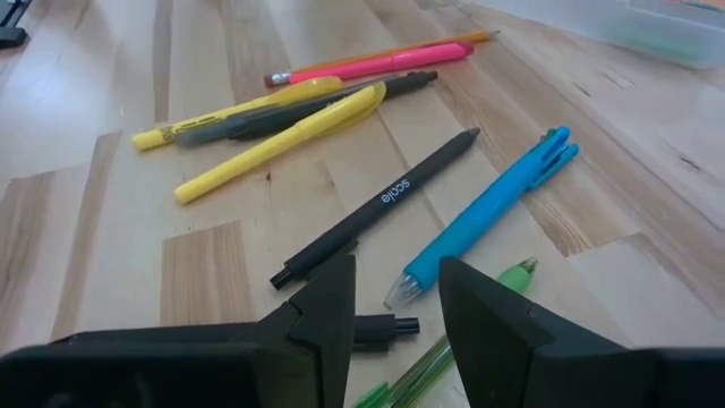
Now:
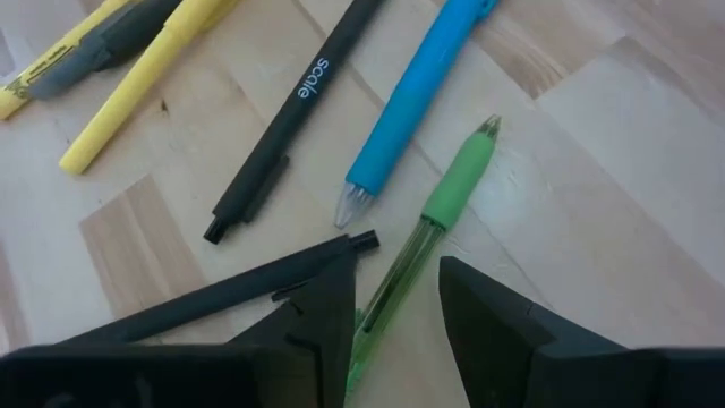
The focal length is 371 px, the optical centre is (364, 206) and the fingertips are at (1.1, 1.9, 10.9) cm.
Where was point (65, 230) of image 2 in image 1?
[150, 241]
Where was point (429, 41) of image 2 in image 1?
[489, 192]
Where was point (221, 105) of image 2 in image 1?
[313, 190]
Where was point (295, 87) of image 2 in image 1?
[379, 193]
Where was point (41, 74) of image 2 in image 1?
[188, 129]
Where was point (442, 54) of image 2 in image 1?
[498, 203]
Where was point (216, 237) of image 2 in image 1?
[279, 284]
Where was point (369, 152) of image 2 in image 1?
[428, 255]
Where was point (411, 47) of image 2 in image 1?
[474, 193]
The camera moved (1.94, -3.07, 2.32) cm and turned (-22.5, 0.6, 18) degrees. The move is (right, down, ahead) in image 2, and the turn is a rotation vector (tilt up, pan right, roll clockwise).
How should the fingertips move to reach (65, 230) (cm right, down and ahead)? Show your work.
In image 1: (150, 241)
Lens distortion: small
Without the rotation = (150, 241) rotated by (22.5, -0.6, -18) degrees = (142, 162)
Disparity in x = 142 − 65 = 77 px
Pixels from centre = 142 − 364 = -222 px
Depth = (focal length × move right − pixels from centre × move ahead) ÷ disparity = (371 × 1.94 − (-222) × 2.32) ÷ 77 = (719.74 − (-515.04)) ÷ 77 = 1234.78 ÷ 77 = 16.0 cm
Right of the camera ≈ -13.1 cm
Down from the camera ≈ 1.1 cm
Offset = (right, down, depth) − fingertips = (-13.1, 1.1, 16.0) − (1.1, 1.9, 10.9) = (-14.2, -0.8, 5.1) cm
Between the fingers? no
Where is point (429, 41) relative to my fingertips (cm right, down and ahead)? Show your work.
In image 1: (489, 192)
Lens distortion: small
Without the rotation = (489, 192) rotated by (22.5, -0.6, -18) degrees = (463, -6)
Disparity in y = -6 − 41 = -47 px
Pixels from centre = -6 − 206 = -212 px
Depth = (focal length × move down − pixels from centre × move ahead) ÷ disparity = (371 × (-3.07) − (-212) × 2.32) ÷ (-47) = (-1138.97 − (-491.84)) ÷ (-47) = -647.13 ÷ (-47) = 13.8 cm
Right of the camera = (x − centre x) × depth ÷ focal length = (429 − 364) × 13.8 ÷ 371 = 2.4 cm
Down from the camera = (y − centre y) × depth ÷ focal length = (41 − 206) × 13.8 ÷ 371 = -6.1 cm
Offset = (right, down, depth) − fingertips = (2.4, -6.1, 13.8) − (1.1, 1.9, 10.9) = (1.3, -8.0, 2.9) cm
Between the fingers? no
